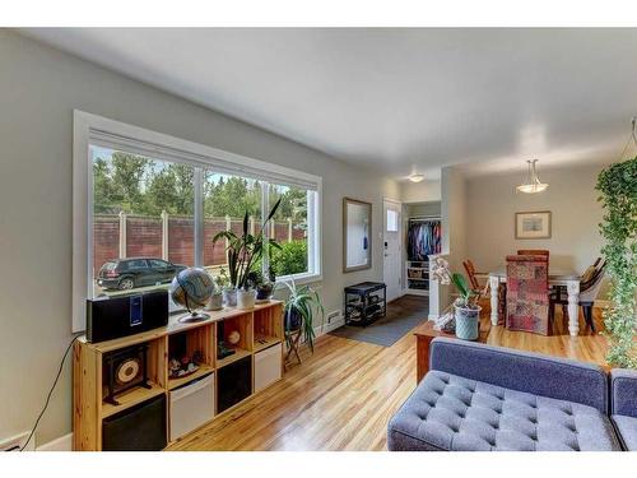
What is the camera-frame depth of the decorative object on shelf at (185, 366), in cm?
211.5
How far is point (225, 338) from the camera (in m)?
2.435
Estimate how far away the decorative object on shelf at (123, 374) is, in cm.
182.6
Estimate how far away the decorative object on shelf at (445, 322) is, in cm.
230.1
